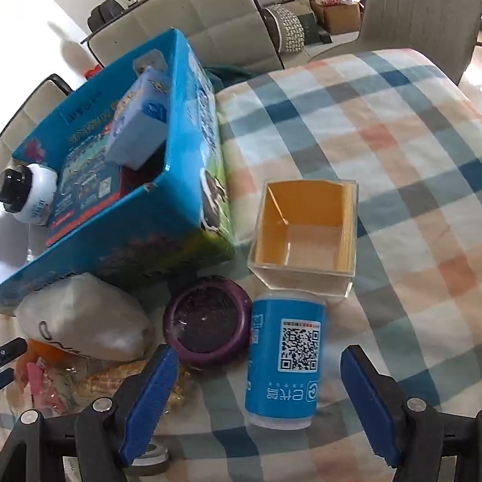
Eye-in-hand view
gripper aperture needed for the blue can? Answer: 0.044 m
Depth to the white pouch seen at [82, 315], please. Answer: 0.167 m
